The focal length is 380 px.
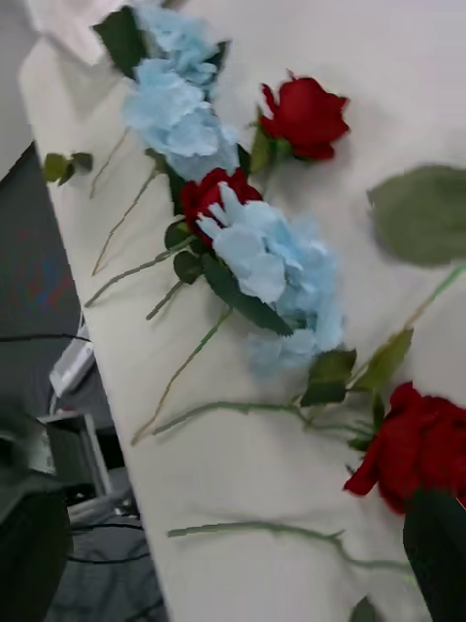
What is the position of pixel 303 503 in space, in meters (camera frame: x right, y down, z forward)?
(0.064, 0.164, 0.324)

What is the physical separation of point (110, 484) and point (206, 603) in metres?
0.366

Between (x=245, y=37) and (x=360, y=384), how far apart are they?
1.561 ft

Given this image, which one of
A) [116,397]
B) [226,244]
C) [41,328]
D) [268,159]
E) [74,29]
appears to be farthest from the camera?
[41,328]

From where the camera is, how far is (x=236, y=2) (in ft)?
1.733

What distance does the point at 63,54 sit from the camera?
0.608m

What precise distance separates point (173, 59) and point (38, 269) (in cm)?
193.7

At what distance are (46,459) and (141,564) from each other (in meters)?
0.933

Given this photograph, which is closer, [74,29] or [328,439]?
[328,439]

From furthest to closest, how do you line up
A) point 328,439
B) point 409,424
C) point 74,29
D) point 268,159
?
1. point 74,29
2. point 268,159
3. point 328,439
4. point 409,424

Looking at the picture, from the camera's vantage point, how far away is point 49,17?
2.133 ft

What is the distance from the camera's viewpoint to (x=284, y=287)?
11.23 inches

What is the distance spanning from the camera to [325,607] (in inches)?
11.69

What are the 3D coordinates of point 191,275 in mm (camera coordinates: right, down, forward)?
(-42, -43, 446)

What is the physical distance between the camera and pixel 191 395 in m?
0.414

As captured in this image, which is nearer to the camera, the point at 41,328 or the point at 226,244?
the point at 226,244

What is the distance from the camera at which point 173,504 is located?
0.394m

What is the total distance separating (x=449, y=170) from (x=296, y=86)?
5.95 inches

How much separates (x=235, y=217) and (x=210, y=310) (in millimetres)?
137

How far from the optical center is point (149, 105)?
14.76 inches

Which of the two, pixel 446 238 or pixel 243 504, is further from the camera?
pixel 243 504

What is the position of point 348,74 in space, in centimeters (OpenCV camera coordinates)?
(12.7, -25.3, 40.1)

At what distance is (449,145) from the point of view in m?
0.328
